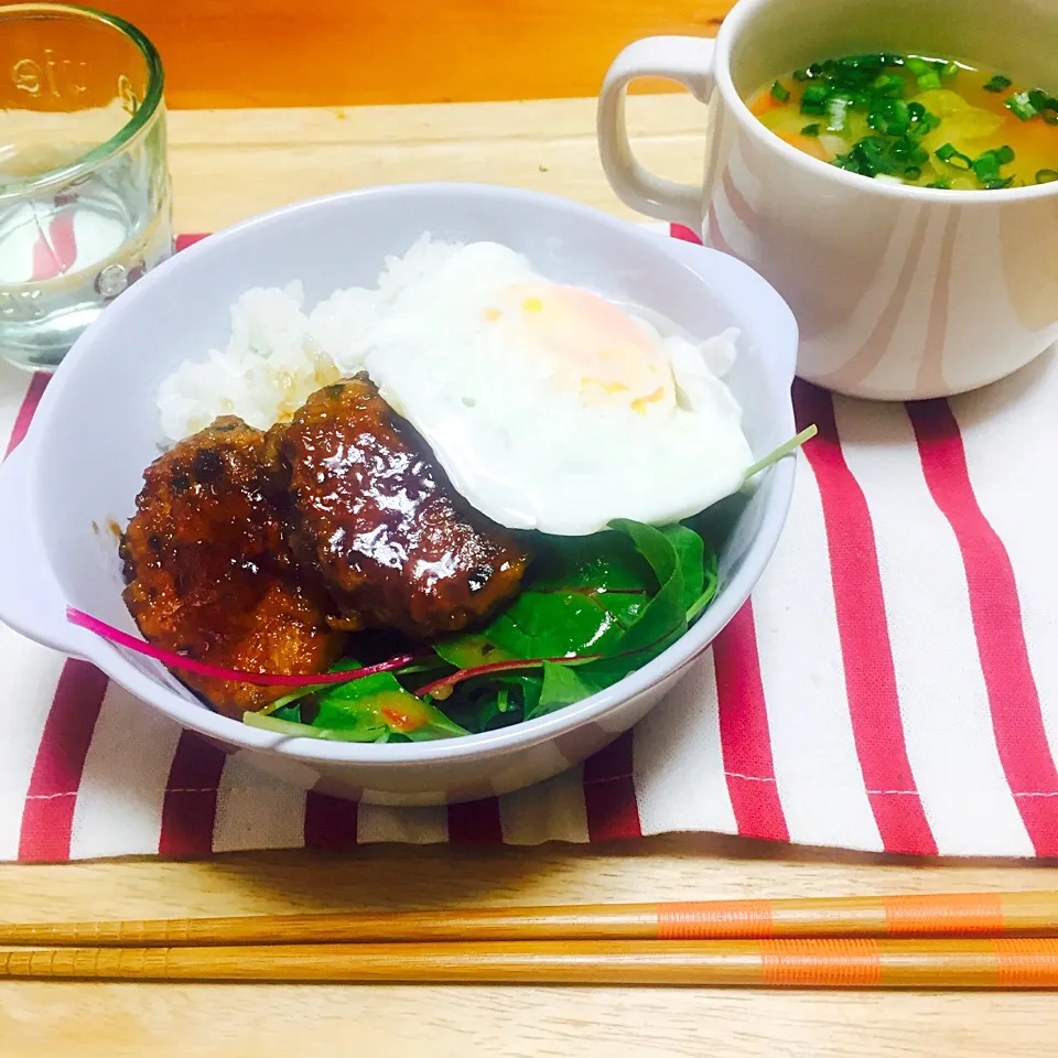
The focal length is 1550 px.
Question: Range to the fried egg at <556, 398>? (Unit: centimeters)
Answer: 35.2

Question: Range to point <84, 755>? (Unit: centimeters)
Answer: 36.0

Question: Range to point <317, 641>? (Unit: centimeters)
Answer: 34.9

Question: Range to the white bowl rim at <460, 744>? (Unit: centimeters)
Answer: 30.2

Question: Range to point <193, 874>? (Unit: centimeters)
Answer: 34.9

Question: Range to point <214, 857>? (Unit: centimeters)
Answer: 35.0

